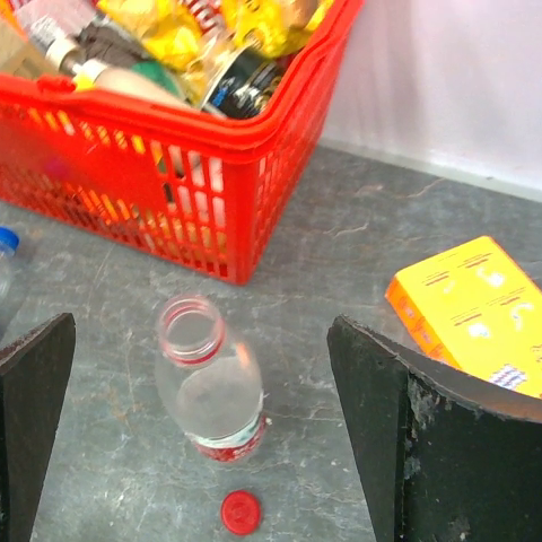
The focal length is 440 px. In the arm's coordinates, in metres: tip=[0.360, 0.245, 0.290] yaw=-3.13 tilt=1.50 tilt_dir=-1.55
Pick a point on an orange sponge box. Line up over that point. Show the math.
Orange sponge box: at (473, 311)
Where the gripper would land: (227, 429)
Gap right in the picture ≈ 0.213 m
Gap up in the picture ≈ 0.118 m
Picture right, in the arm's axes = (cos(yaw), sin(yaw)) = (cos(-3.13), sin(-3.13)) = (-1.000, -0.012)
Picture up, in the arm's axes = (-sin(yaw), cos(yaw)) = (0.012, -1.000)
Move = gap right × picture right + gap up × picture up = 0.213 × (-1.000, -0.012) + 0.118 × (0.012, -1.000) = (-0.212, -0.121) m
New position = tip + move = (0.360, 0.245) + (-0.212, -0.121) = (0.148, 0.124) m
Length of the move = √((-0.212)² + (-0.121)²) = 0.244 m
Lined up already (within 0.02 m)? 0.244 ≥ 0.02, so no
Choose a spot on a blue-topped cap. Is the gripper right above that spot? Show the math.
Blue-topped cap: at (3, 239)
Where the gripper would land: (227, 429)
Gap right in the picture ≈ -0.244 m
Gap up in the picture ≈ 0.240 m
Picture right, in the arm's axes = (cos(yaw), sin(yaw)) = (cos(-3.13), sin(-3.13)) = (-1.000, -0.012)
Picture up, in the arm's axes = (-sin(yaw), cos(yaw)) = (0.012, -1.000)
Move = gap right × picture right + gap up × picture up = -0.244 × (-1.000, -0.012) + 0.240 × (0.012, -1.000) = (0.247, -0.237) m
New position = tip + move = (0.360, 0.245) + (0.247, -0.237) = (0.607, 0.008) m
Length of the move = √(0.247² + (-0.237)²) = 0.342 m
Lined up (within 0.02 m)? 0.342 ≥ 0.02, so no
